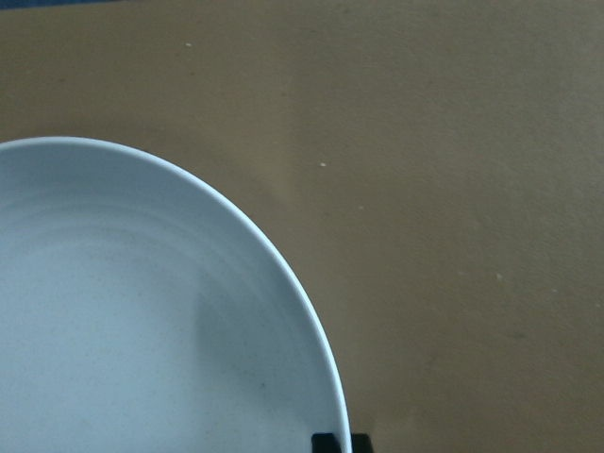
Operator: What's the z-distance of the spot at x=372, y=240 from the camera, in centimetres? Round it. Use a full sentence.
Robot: From the viewpoint of this photo, the spot at x=372, y=240 is 17 centimetres away.
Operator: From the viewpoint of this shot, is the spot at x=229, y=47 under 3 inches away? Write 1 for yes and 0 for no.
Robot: 0
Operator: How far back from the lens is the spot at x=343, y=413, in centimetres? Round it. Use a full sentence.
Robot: The range from the camera to the spot at x=343, y=413 is 15 centimetres.
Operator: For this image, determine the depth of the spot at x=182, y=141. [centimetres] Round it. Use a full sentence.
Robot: The spot at x=182, y=141 has a depth from the camera of 18 centimetres.
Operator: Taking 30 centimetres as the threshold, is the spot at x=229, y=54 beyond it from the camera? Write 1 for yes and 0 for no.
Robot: 0
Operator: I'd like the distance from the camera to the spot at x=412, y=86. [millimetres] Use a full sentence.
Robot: The depth of the spot at x=412, y=86 is 166 millimetres.
